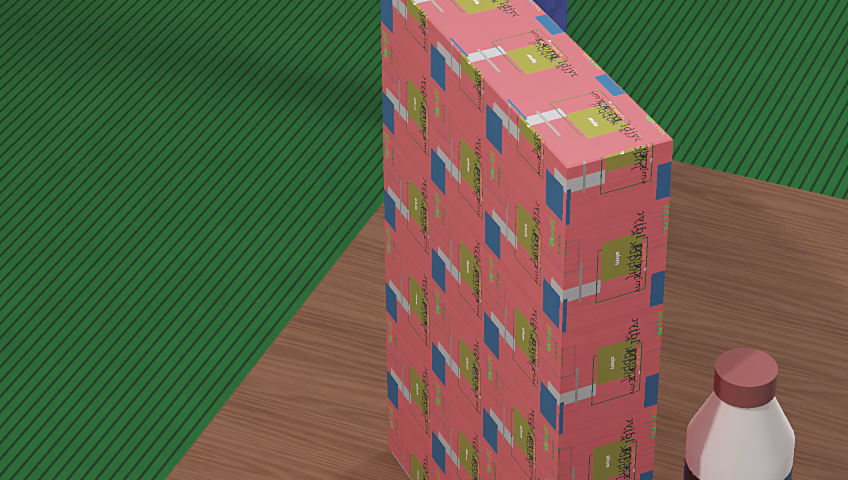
As for the spot at column 136, row 435 and the bottle near column 740, row 424, the farther away is the spot at column 136, row 435.
The distance between the camera and the spot at column 806, row 90 comes out to 3.29 metres.
The spot at column 705, row 443 appears at a camera distance of 1.25 metres.
